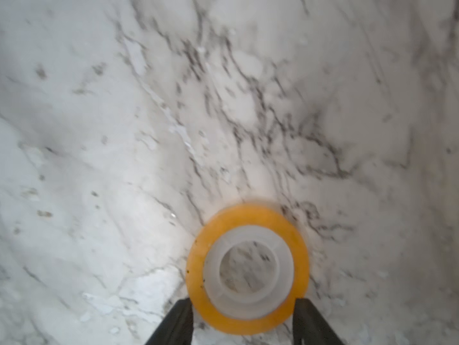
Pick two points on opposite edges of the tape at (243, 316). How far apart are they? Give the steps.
True size: about 5.7 cm
Edge pixels: (211, 326), (282, 216)
Size in the image = sqrt((282 - 211)^2 + (326 - 216)^2) = 131 px
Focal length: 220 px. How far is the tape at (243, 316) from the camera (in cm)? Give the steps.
Depth = focal length * true size / size in the image = 220 * 5.7 / 131 = 9.6 cm
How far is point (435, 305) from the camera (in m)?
0.107
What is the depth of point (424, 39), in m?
0.090
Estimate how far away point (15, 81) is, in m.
0.087
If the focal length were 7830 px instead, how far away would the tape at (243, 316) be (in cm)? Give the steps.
Depth = focal length * true size / size in the image = 7830 * 5.7 / 131 = 340.7 cm
